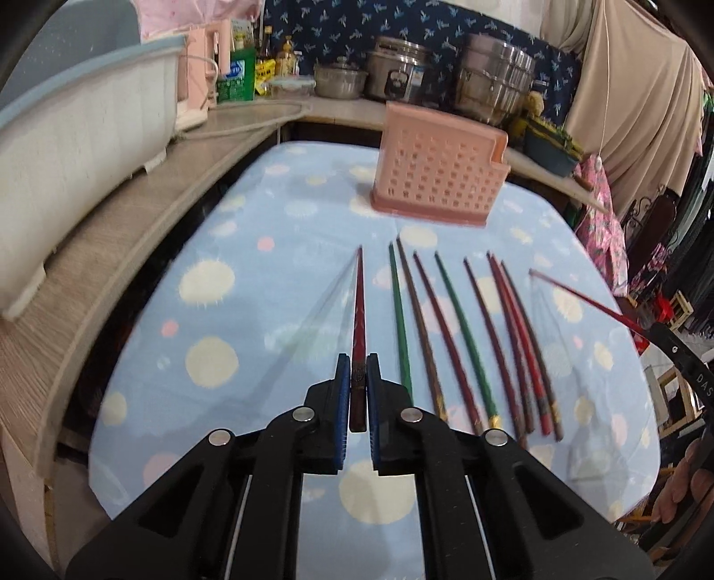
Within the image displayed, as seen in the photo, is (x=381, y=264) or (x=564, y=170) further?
(x=564, y=170)

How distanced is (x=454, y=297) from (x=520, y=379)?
111 mm

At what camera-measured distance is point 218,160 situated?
0.303 meters

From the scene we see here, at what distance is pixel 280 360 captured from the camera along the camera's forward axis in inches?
8.33

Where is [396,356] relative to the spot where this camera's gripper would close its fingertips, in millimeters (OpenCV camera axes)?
(33, 23, 98)

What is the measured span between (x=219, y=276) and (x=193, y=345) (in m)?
0.081

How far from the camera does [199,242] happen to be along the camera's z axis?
0.285m

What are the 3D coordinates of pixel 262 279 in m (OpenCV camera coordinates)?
(-0.095, -0.009, 0.263)

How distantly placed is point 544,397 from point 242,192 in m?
0.458

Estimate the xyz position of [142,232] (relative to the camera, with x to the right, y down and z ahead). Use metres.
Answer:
(-0.204, -0.054, 0.196)

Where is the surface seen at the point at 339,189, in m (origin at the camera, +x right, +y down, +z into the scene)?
(-0.028, -0.151, 0.396)

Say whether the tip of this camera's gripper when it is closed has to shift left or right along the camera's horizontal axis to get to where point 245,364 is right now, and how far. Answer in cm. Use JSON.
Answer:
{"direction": "left", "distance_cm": 9.1}

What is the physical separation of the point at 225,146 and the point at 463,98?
31.19 inches

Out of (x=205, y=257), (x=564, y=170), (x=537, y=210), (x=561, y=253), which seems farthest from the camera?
(x=564, y=170)

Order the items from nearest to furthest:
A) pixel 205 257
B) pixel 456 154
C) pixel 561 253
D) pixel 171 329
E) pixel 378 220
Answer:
pixel 171 329 < pixel 205 257 < pixel 456 154 < pixel 378 220 < pixel 561 253

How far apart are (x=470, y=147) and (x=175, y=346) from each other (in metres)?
0.390

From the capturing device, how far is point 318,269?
0.283 metres

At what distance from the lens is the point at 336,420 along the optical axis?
7.2 cm

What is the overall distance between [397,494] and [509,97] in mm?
1020

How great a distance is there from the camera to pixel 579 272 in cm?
36.3

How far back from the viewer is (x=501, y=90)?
24.08 inches

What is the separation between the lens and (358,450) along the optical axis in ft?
0.569

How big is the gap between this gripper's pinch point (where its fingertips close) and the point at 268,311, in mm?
137

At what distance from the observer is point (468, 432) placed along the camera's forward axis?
0.188 meters

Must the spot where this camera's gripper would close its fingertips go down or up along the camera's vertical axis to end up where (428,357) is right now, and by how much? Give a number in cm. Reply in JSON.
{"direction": "down", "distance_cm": 2.4}

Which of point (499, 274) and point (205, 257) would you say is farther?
point (499, 274)

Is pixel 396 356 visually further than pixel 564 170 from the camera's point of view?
No
